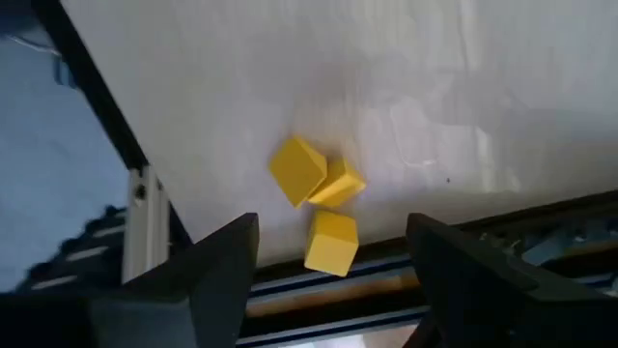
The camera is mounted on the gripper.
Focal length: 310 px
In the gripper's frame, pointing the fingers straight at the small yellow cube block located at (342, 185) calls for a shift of 1.2 cm to the right and 2.5 cm down.
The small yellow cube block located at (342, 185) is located 10.0 cm from the end effector's fingertips.
